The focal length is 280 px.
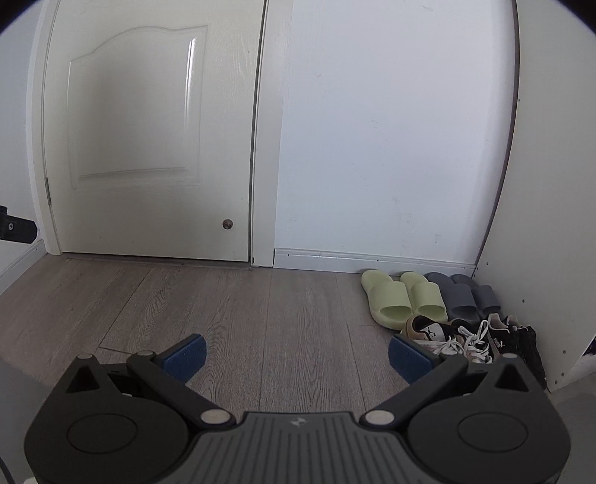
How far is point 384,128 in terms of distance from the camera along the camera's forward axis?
669mm

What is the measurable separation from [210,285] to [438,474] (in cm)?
79.1

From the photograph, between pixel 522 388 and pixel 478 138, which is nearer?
pixel 522 388

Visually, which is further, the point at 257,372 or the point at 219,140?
the point at 219,140

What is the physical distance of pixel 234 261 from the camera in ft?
2.822

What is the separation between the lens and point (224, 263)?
867 mm

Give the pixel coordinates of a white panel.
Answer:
[540,209]

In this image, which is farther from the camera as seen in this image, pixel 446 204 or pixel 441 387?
pixel 446 204

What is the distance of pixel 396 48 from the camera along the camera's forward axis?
54.7 cm

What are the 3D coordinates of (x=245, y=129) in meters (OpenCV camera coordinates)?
(-0.142, -0.360, 0.663)

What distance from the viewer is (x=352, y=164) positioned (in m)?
0.723

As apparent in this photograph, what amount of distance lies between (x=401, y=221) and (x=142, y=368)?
0.832m

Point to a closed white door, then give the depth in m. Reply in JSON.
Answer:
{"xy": [149, 130], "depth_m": 0.640}

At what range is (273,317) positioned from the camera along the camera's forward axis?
0.684m

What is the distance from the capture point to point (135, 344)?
21.05 inches

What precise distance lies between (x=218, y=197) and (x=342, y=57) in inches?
20.52

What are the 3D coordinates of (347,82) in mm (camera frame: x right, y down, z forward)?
(127, -479, 606)

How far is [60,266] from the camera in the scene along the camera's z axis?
750mm

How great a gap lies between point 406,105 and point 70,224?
3.855 ft
